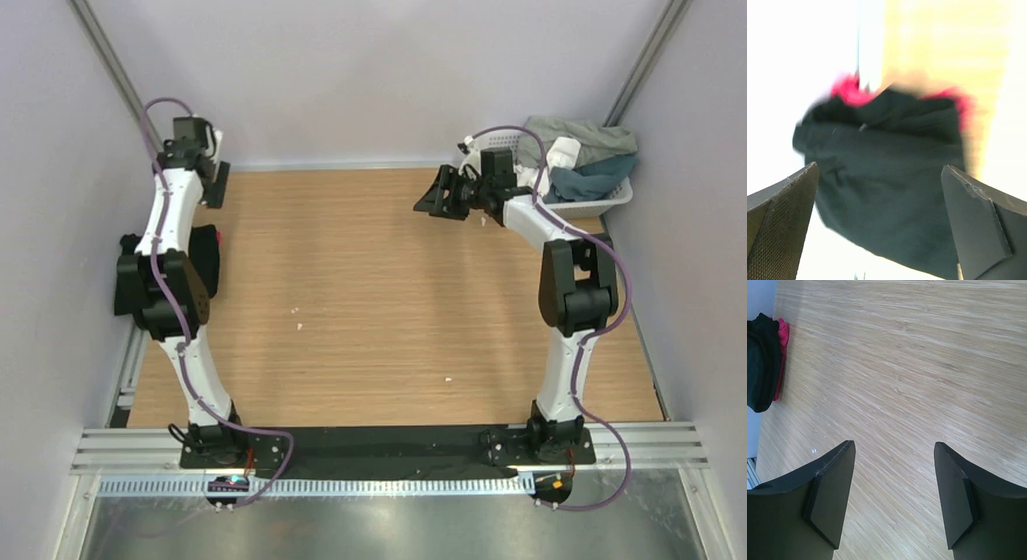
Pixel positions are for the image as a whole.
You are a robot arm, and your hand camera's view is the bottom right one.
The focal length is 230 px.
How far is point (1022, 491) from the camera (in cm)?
7.1
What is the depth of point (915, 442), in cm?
29.0
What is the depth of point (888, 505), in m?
0.328
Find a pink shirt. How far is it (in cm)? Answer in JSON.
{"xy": [782, 346], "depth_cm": 54.0}
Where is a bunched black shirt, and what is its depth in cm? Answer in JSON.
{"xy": [753, 361], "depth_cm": 52.0}
